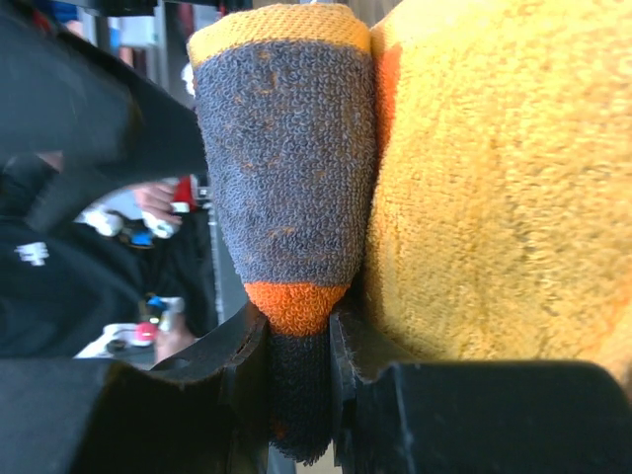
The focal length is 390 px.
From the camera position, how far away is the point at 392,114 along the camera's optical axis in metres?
0.10

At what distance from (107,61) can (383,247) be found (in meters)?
0.17

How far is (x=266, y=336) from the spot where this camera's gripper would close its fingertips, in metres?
0.04

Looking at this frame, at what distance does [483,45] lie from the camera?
0.08 meters

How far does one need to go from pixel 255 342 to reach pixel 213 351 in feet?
0.04

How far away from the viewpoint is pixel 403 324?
10.2cm

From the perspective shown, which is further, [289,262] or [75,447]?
[289,262]

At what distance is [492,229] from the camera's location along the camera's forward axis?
0.263 ft

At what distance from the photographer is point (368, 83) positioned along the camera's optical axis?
0.341ft

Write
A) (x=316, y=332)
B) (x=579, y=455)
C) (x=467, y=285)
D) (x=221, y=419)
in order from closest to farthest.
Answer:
(x=579, y=455) < (x=221, y=419) < (x=467, y=285) < (x=316, y=332)

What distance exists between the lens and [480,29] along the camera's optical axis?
7.6 centimetres

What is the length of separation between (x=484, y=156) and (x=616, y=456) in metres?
0.06

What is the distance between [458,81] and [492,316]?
0.05 meters

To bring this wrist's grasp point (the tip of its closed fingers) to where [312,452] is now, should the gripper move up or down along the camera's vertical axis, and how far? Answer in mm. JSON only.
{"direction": "down", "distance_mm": 44}

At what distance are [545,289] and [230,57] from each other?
8.8cm

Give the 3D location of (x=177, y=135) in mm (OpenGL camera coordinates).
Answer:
(-67, 50, -185)

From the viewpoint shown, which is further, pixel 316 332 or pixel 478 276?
pixel 316 332

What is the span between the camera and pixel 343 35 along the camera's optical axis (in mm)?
98

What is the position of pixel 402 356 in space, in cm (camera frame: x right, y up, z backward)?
(1.7, -2.4, -7.9)

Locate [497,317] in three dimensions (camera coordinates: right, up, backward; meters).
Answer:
(0.039, -0.017, -0.084)

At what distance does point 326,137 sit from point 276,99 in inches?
0.61

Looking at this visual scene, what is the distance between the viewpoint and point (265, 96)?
0.10m

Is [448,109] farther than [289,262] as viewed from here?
No

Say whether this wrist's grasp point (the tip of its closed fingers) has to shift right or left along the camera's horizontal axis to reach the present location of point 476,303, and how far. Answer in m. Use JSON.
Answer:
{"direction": "right", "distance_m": 0.040}

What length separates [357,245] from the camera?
0.11m

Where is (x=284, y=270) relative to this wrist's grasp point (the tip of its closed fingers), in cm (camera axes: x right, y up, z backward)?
(-0.4, 1.1, 4.3)

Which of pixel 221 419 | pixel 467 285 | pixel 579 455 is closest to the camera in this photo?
pixel 579 455
